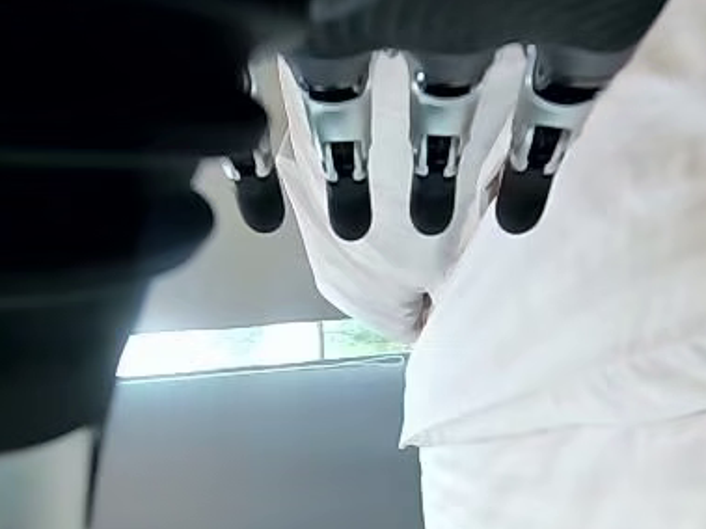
* **range to the spot at [425, 250]:** 80.9 cm.
* **deeper object, the spot at [468, 49] vs the spot at [179, 455]:** The spot at [179, 455].
* **depth of the spot at [317, 345]:** 169.6 cm.
* **depth of the spot at [246, 451]:** 157.0 cm.
* **the spot at [589, 526] z distance from camera:** 41.1 cm.
* **camera-to-spot at [213, 218] distance:** 7.0 cm.
